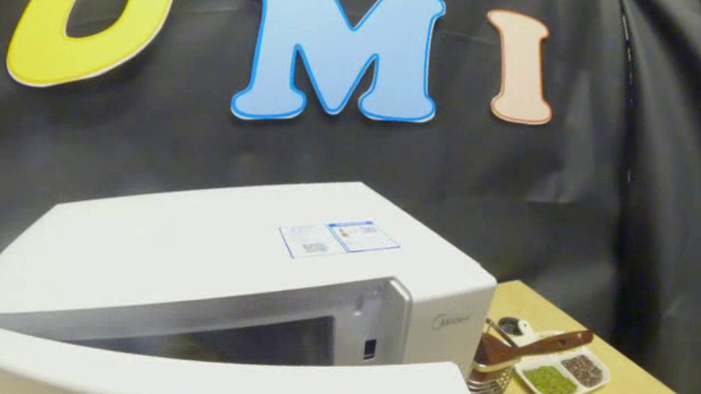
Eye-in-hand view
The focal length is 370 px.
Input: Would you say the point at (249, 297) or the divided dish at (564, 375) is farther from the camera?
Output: The divided dish at (564, 375)
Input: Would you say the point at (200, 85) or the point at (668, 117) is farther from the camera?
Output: The point at (668, 117)
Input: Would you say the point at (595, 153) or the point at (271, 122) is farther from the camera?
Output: The point at (595, 153)
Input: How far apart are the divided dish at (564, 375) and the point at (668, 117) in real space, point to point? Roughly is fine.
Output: Roughly 30 inches
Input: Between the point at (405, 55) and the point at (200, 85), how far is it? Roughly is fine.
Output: Roughly 14 inches
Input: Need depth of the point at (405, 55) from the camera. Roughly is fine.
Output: Roughly 24 inches
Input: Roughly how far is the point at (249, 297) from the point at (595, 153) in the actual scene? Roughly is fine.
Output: Roughly 35 inches
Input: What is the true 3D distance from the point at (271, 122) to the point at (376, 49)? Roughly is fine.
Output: Roughly 9 inches
